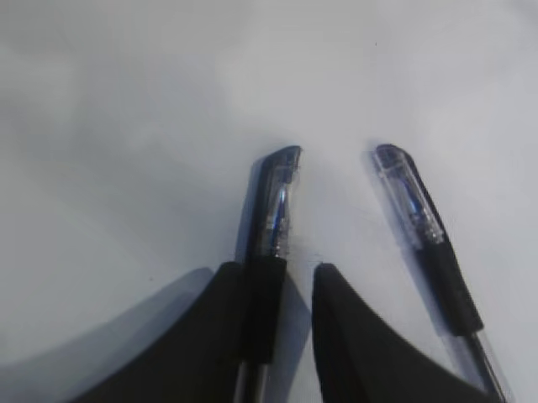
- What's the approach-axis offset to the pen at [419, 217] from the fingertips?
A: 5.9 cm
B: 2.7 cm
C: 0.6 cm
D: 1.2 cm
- B: 2.7 cm
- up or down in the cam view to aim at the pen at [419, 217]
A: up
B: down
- A: up
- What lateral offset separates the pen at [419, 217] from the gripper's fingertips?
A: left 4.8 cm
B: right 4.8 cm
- B: right 4.8 cm
